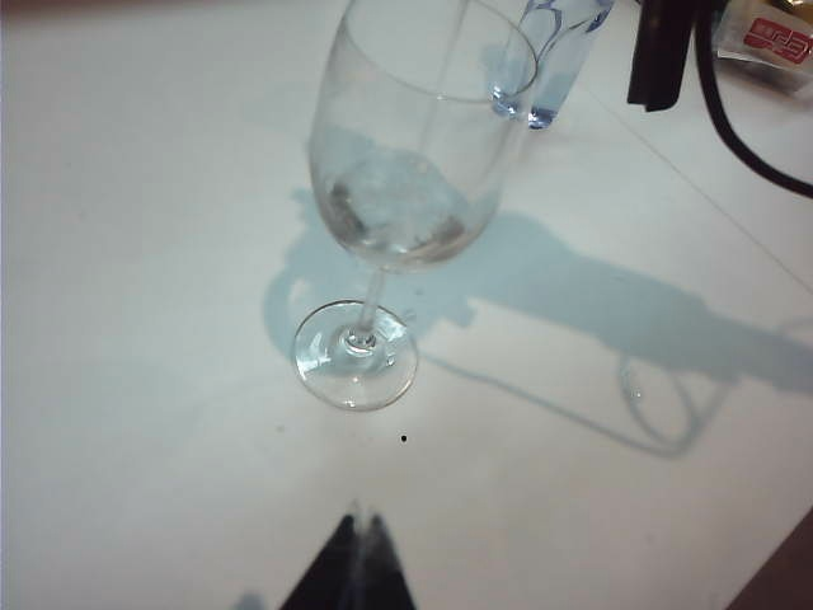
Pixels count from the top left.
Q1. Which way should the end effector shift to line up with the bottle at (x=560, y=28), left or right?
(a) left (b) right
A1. b

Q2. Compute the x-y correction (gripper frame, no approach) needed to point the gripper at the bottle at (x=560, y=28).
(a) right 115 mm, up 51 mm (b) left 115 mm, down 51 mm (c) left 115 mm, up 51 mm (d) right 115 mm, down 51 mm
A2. a

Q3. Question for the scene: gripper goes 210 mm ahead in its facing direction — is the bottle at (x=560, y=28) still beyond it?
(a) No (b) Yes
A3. b

